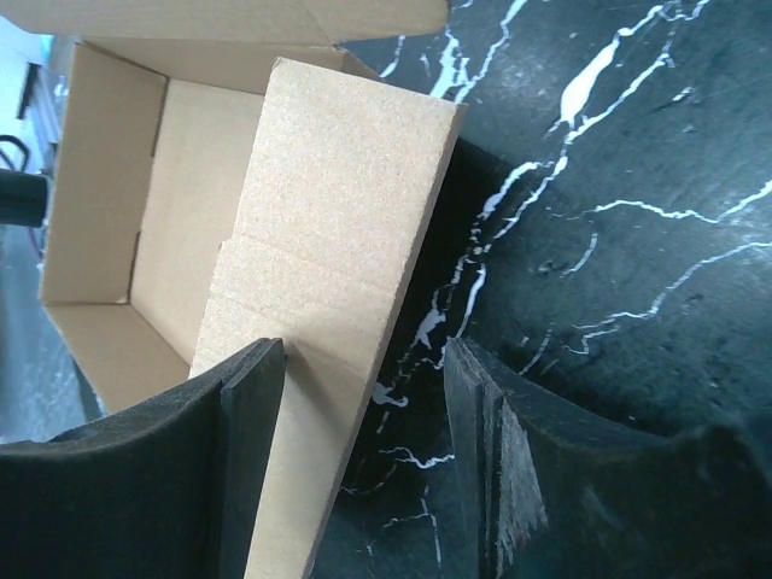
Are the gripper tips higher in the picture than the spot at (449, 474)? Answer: Yes.
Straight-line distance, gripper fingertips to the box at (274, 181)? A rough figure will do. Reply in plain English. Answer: The box lies roughly 6 cm from the fingertips.
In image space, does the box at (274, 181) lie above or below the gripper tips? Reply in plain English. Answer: The box at (274, 181) appears above the gripper tips in the picture.
